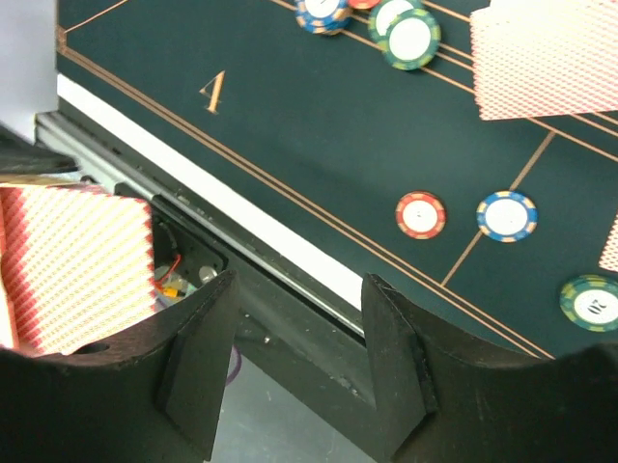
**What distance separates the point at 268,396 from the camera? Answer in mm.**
About 505 millimetres

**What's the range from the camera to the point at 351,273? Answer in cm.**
About 37.8 centimetres

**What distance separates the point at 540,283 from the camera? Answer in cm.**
About 29.3 centimetres

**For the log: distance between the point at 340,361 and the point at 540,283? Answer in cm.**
About 22.1 centimetres

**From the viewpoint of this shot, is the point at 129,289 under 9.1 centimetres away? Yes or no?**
No

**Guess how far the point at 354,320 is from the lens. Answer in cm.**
About 40.1 centimetres

